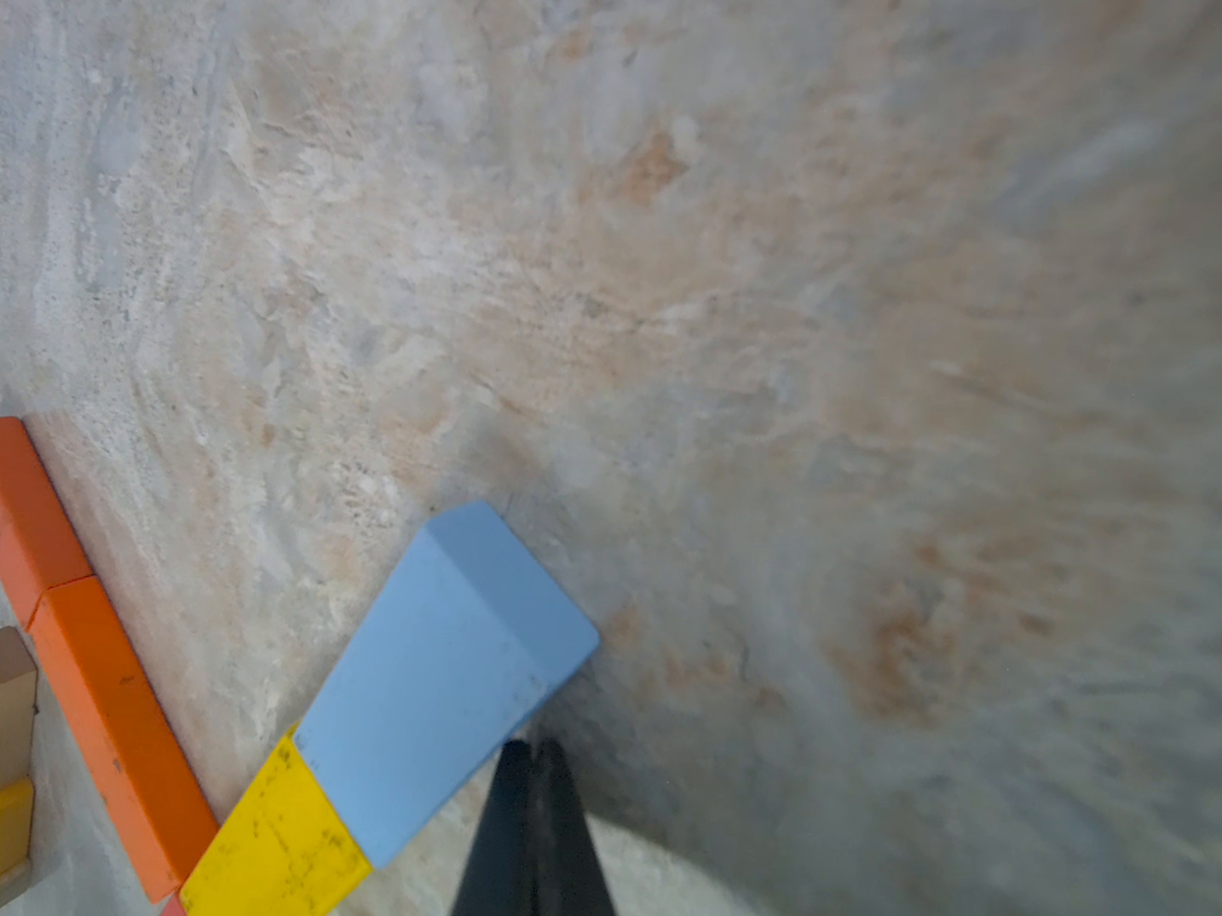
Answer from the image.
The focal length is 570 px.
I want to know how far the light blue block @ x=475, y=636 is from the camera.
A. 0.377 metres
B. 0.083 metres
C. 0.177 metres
B
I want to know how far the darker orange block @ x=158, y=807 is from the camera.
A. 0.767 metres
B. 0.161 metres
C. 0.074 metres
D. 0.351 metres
B
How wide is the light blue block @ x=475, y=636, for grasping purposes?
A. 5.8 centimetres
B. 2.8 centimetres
B
